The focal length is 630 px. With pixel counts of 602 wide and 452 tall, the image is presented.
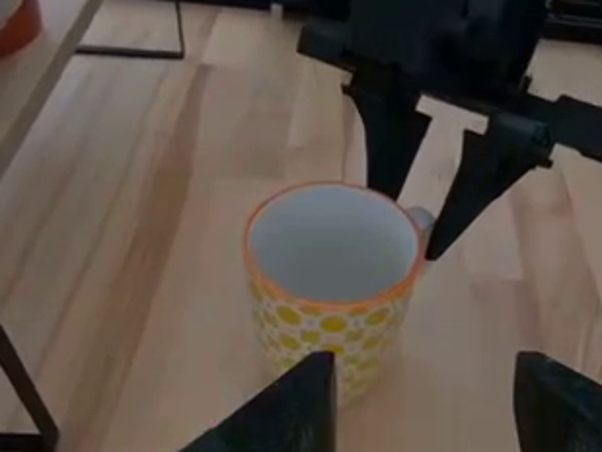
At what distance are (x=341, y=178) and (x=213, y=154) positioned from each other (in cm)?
10.3

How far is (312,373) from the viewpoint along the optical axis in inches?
3.73

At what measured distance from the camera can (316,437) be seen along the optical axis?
3.26 inches

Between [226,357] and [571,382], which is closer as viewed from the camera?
[571,382]

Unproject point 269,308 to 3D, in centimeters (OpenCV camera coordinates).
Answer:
(-1.4, 4.0, 30.4)

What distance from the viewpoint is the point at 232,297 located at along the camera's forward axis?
40.9cm

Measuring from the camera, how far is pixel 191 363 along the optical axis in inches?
14.70

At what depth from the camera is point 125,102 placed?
56.2 cm

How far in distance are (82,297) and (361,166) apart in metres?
0.23

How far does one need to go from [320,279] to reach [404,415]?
0.09m

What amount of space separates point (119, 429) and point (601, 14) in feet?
2.12

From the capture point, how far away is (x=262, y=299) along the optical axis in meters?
0.30

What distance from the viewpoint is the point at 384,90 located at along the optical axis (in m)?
0.32

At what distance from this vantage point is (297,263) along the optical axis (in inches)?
13.19

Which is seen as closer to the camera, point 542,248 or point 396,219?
point 396,219

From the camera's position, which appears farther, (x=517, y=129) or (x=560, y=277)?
(x=560, y=277)

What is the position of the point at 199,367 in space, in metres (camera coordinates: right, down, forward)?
(-0.058, 0.082, 0.371)
